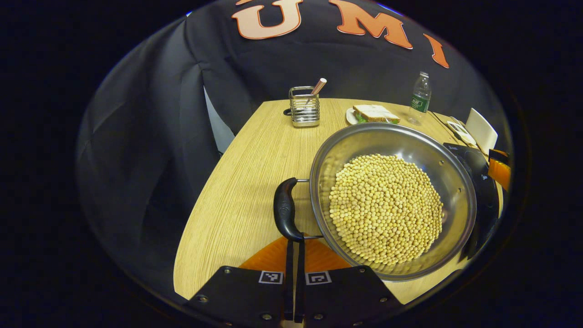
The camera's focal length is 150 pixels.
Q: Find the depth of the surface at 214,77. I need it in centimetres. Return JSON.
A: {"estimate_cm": 47.0}
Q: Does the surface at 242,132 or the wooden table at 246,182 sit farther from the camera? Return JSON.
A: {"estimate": "surface at 242,132"}
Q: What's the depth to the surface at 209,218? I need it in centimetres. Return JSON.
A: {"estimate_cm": 19.6}
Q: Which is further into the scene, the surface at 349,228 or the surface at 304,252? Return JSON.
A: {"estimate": "surface at 349,228"}
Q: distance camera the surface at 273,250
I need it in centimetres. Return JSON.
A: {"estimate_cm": 9.9}
